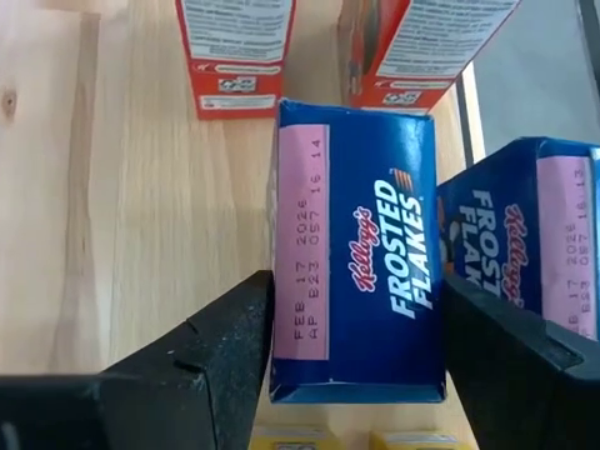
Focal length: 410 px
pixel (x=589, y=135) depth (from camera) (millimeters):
1284
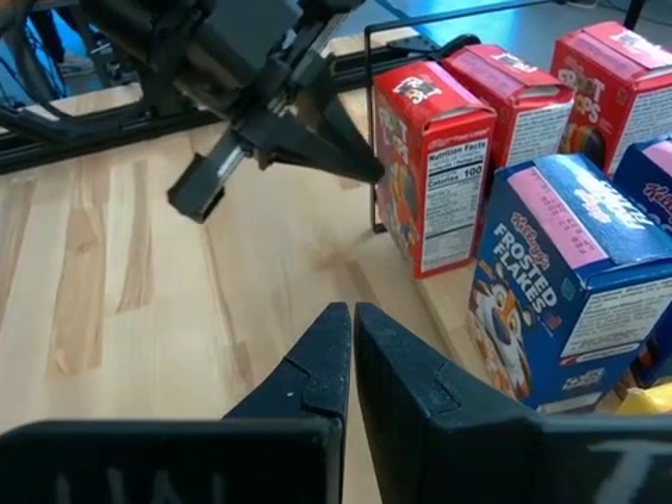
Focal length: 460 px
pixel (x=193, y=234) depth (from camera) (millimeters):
437
